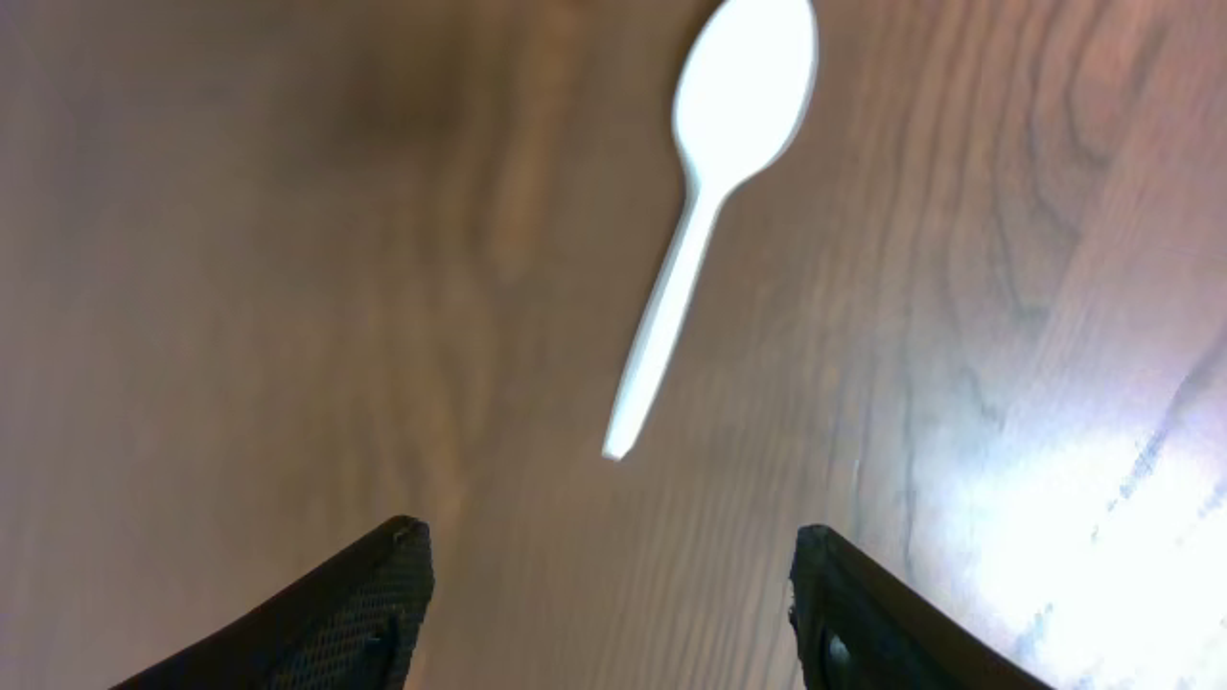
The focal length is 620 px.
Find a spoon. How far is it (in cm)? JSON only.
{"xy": [752, 64], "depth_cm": 20.8}
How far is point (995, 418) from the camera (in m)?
0.214
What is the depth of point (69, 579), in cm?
30.1
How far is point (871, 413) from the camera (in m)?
0.221
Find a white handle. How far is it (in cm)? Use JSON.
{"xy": [683, 261], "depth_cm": 22.5}
